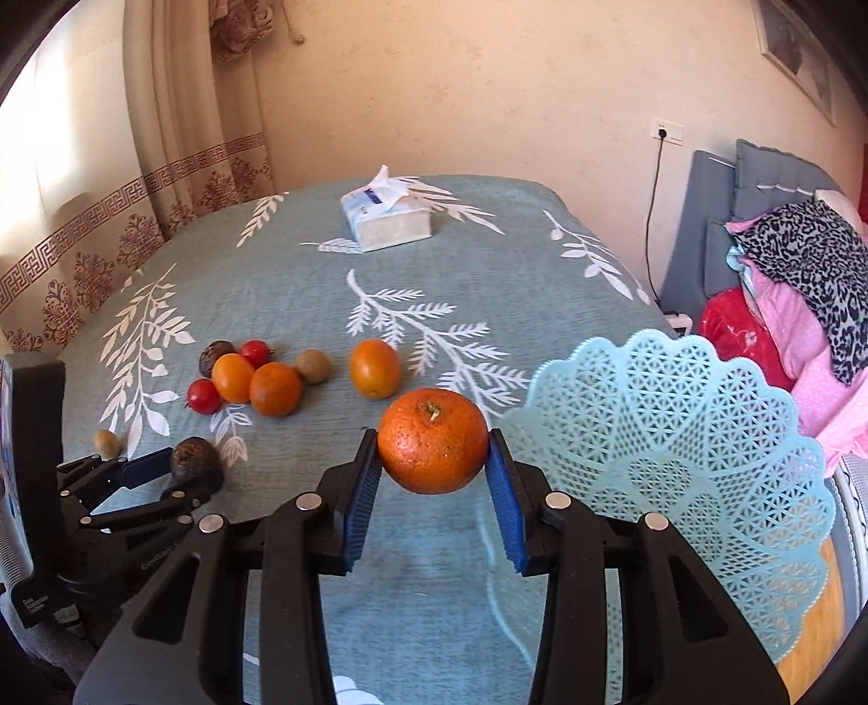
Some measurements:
- To end up at the dark wrinkled fruit located at 218,348, should the smooth orange fruit located at 432,436 be nudged left or right?
- left
- Does the smooth orange fruit located at 432,436 span more than 0.08 m in width? (Y/N)
- N
- Imagine the robot picked up the smooth orange fruit located at 432,436 and placed it at the dark wrinkled fruit located at 218,348. Would it have moved the object closer to the camera or farther from the camera?
- farther
